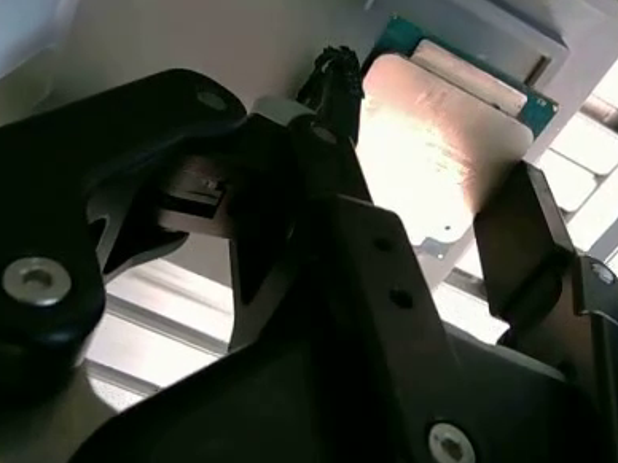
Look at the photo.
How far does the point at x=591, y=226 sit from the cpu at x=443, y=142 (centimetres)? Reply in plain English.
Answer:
Straight-line distance, the cpu at x=443, y=142 to the point at x=591, y=226: 9.3 centimetres.
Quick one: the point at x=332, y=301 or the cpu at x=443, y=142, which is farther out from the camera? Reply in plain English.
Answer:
Looking at the cpu at x=443, y=142 and the point at x=332, y=301, the one further back is the cpu at x=443, y=142.
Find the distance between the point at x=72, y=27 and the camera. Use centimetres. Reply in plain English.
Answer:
The point at x=72, y=27 is at a depth of 18.6 centimetres.
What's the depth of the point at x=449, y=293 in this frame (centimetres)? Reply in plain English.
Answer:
The point at x=449, y=293 is at a depth of 23.6 centimetres.
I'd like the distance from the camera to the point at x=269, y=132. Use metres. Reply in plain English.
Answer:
The point at x=269, y=132 appears at a camera distance of 0.118 metres.
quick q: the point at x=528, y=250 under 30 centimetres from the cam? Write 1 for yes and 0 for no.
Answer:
1
